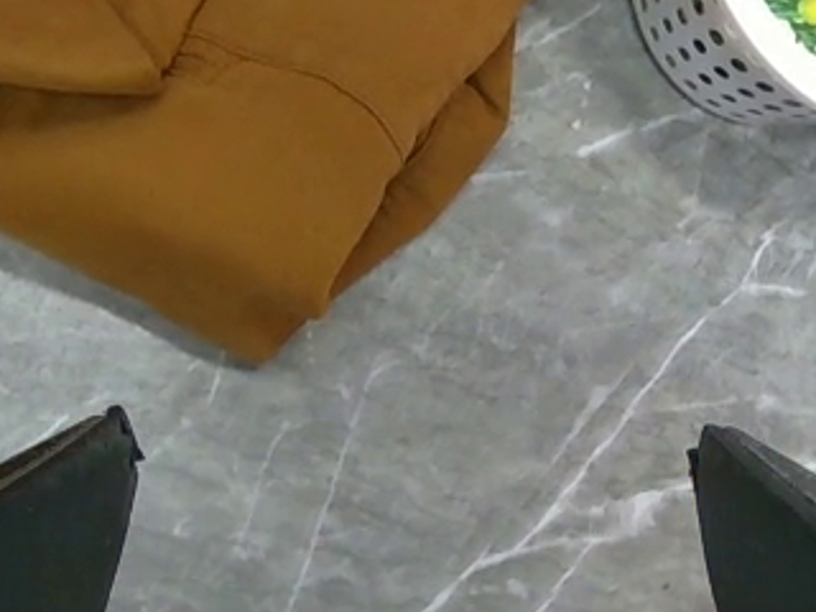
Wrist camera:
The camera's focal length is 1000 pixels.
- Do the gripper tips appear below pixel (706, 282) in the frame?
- yes
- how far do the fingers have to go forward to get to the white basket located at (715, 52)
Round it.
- approx. 20 centimeters
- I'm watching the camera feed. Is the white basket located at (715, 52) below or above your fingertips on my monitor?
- above
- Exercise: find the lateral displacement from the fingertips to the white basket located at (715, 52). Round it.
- right by 9 centimeters
